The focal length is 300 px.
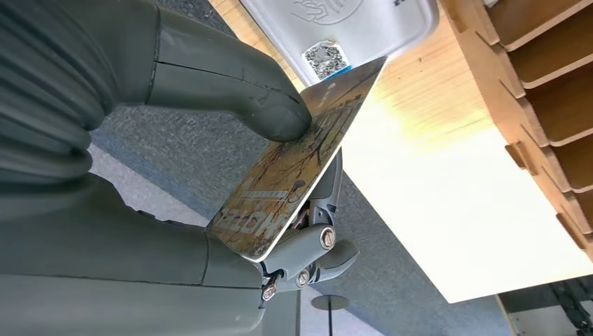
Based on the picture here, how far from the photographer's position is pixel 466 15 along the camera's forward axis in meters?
0.13

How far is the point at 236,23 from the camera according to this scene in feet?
0.65

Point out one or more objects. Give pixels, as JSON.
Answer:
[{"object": "brown patterned ID card", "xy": [294, 175]}]

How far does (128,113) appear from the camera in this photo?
1.21 metres
